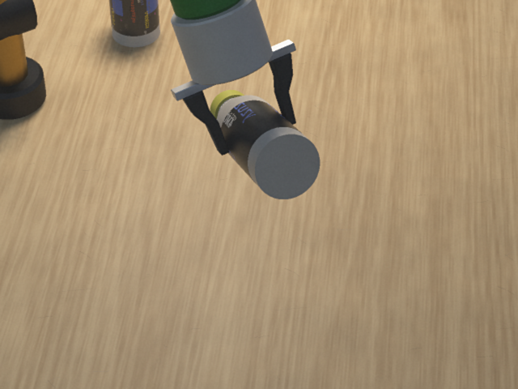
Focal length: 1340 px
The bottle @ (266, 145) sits 0.85 m from the camera.
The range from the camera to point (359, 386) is 1.15 m.
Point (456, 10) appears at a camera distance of 1.54 m.
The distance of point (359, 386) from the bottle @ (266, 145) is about 0.36 m.
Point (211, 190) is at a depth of 1.33 m.
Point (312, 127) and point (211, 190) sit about 0.14 m from each other.
